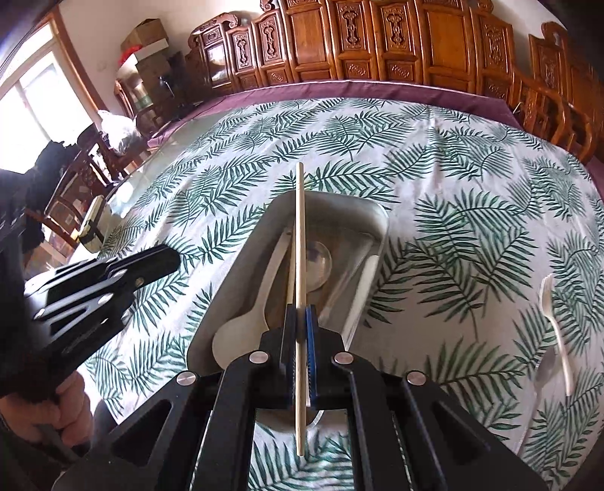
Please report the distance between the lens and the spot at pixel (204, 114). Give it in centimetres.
I'd say 111.5 centimeters.
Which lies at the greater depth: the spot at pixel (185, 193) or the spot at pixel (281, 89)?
Probably the spot at pixel (281, 89).
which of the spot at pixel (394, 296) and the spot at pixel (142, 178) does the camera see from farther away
the spot at pixel (142, 178)
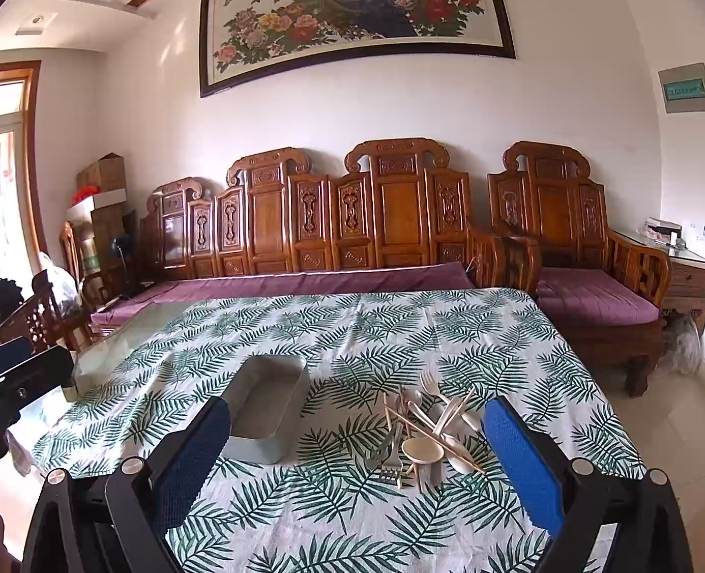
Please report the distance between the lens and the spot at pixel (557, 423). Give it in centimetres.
I'd say 37.7 centimeters.
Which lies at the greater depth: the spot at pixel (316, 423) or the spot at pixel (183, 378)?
Probably the spot at pixel (183, 378).
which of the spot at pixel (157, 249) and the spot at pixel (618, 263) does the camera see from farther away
the spot at pixel (157, 249)
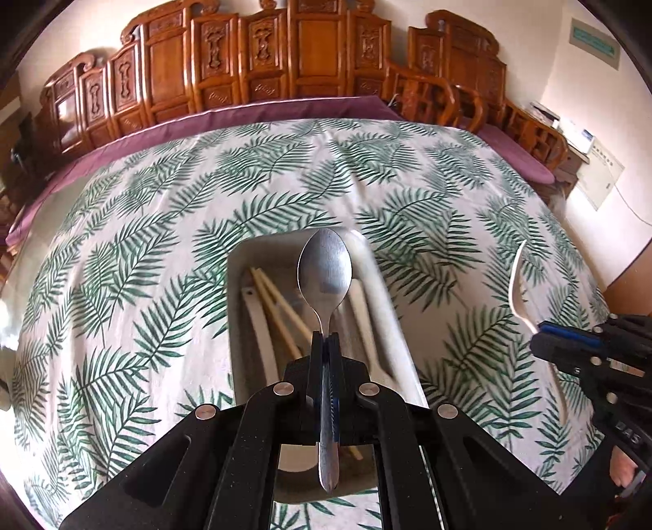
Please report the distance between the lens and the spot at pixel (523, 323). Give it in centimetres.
I'd say 24.0 centimeters.
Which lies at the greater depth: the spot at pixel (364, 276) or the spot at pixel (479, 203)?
Probably the spot at pixel (479, 203).
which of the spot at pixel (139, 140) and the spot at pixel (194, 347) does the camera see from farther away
the spot at pixel (139, 140)
